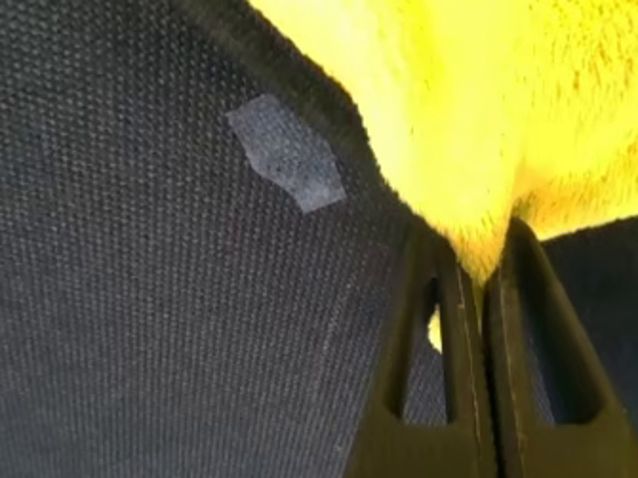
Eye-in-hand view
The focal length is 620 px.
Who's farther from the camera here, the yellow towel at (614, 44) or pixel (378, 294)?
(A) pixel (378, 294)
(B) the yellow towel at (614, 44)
(A) pixel (378, 294)

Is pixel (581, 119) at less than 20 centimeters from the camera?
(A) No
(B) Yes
(B) Yes

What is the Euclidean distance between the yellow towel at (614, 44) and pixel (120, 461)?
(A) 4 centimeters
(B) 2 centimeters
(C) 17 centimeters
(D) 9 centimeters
(C) 17 centimeters

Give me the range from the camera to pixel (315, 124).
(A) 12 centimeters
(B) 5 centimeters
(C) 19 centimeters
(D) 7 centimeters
(A) 12 centimeters

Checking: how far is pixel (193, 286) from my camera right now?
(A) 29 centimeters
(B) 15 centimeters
(B) 15 centimeters

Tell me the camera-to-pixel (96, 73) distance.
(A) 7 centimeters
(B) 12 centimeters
(B) 12 centimeters

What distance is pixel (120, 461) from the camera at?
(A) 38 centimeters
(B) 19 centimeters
(B) 19 centimeters

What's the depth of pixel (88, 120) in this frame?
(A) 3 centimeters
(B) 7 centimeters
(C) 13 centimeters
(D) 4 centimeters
(C) 13 centimeters

